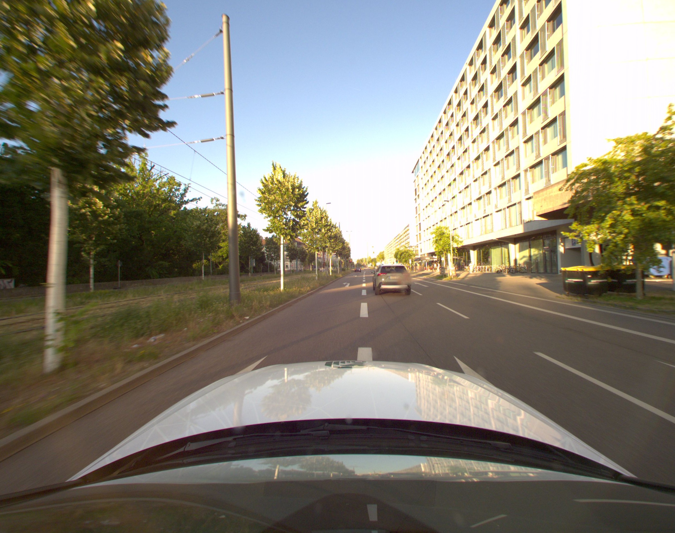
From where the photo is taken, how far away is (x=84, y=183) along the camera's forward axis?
4.15 meters

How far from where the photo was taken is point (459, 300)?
10.7 meters

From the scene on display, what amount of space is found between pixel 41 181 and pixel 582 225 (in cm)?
1541

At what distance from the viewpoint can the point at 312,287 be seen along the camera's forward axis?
16.1 metres

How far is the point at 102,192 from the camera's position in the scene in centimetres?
444

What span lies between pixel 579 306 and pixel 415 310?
596 centimetres

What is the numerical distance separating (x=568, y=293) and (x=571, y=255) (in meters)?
16.5

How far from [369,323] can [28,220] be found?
30.3 meters

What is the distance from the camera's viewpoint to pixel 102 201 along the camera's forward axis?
4475mm

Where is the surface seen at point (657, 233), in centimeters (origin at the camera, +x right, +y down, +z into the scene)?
(1007, -99, 808)

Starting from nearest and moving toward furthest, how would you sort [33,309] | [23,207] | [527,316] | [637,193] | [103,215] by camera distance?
1. [527,316]
2. [637,193]
3. [33,309]
4. [103,215]
5. [23,207]

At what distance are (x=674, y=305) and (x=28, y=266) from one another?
3844cm

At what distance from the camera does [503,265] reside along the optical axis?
30798 millimetres

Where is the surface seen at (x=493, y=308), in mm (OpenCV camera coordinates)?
(5282, 1500, 8803)

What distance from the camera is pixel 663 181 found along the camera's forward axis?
8.05m

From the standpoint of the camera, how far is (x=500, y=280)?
821 inches

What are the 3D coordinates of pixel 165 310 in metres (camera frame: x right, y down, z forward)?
(-4.44, 1.12, 6.35)

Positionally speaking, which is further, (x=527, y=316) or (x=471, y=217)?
(x=471, y=217)

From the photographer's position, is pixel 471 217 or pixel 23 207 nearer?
pixel 23 207

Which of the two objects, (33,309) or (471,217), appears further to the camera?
(471,217)

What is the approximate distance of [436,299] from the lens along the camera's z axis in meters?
11.2

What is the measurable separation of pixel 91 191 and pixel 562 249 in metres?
31.2

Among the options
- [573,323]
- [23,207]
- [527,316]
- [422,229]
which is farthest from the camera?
[422,229]
